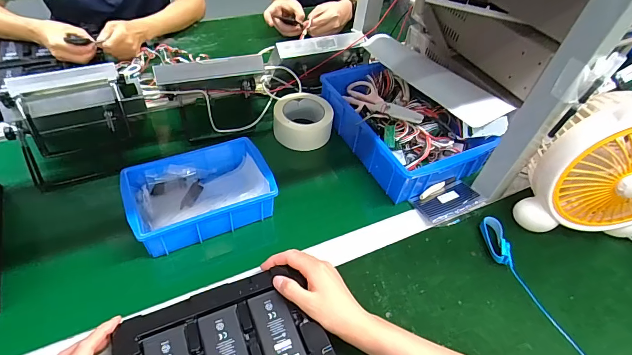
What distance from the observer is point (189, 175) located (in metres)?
0.578

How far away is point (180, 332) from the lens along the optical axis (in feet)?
1.338

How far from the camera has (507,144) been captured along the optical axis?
549 mm

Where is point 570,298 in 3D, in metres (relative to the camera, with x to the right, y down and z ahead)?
(0.366, 0.174, 0.521)

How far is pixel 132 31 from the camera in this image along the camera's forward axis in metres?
0.768

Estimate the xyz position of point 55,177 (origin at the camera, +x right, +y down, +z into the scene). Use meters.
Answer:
(-0.426, 0.000, 0.593)

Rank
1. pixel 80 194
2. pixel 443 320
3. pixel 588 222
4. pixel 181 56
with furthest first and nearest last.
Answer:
pixel 181 56
pixel 80 194
pixel 588 222
pixel 443 320

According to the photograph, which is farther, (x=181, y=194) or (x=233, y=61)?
(x=233, y=61)

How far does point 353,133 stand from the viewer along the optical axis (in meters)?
0.657

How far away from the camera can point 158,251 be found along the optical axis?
0.499 metres

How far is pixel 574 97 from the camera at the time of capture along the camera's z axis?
44.8cm

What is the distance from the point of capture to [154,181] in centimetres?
55.1

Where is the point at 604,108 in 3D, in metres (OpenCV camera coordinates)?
(0.376, -0.089, 0.472)

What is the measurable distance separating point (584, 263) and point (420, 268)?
25.9 cm

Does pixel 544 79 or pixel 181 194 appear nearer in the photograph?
pixel 544 79

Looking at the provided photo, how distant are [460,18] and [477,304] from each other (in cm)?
51.1

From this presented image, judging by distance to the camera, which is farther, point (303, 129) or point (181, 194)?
point (303, 129)

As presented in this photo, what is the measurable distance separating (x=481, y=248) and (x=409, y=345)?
9.21 inches

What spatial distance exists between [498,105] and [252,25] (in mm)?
631

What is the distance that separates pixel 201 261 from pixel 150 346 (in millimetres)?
193

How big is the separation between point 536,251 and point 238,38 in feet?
2.597

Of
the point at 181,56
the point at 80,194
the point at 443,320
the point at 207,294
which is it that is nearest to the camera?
the point at 207,294

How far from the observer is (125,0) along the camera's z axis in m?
0.924
